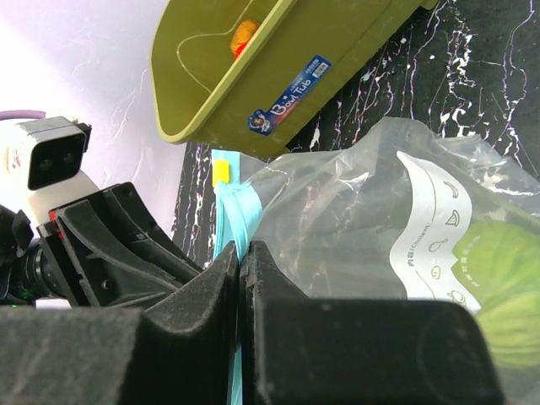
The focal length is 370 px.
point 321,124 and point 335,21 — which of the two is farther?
point 321,124

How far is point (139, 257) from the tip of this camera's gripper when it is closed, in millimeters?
138

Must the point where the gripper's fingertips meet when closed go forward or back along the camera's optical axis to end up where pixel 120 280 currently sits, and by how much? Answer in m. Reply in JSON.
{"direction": "forward", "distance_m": 0.101}

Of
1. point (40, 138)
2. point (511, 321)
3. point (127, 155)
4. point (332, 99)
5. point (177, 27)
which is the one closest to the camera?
point (40, 138)

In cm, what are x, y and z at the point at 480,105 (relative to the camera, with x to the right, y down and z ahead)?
(19.7, -9.0, 34.4)

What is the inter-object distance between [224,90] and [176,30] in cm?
26.9

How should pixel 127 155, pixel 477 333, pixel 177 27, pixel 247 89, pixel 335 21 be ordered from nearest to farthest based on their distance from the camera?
1. pixel 477 333
2. pixel 335 21
3. pixel 247 89
4. pixel 177 27
5. pixel 127 155

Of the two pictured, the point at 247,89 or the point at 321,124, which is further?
the point at 321,124

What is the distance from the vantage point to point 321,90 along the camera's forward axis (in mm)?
440

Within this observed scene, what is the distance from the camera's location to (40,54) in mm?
643

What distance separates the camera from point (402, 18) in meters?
0.395

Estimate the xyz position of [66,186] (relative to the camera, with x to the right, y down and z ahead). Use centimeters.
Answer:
(-14.9, -1.1, 26.3)

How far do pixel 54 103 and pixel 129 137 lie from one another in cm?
14.6

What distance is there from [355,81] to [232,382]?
1.409 ft

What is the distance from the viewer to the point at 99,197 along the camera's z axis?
26.6 cm

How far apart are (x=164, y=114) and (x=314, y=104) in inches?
8.16

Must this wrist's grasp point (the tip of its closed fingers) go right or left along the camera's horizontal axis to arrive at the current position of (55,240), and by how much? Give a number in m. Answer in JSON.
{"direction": "left", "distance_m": 0.136}

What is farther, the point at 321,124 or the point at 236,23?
the point at 236,23

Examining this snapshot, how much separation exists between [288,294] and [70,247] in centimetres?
20.3

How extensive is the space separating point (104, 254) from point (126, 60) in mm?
627

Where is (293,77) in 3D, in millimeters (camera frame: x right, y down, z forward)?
(26, -138, 406)

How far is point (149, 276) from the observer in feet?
0.791

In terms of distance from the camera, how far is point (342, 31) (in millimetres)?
379

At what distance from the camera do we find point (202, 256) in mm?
660

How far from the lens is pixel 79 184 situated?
271mm

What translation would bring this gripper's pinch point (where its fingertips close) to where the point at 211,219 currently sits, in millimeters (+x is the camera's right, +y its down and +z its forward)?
(-95, 13, 511)

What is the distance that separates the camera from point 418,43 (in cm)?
40.8
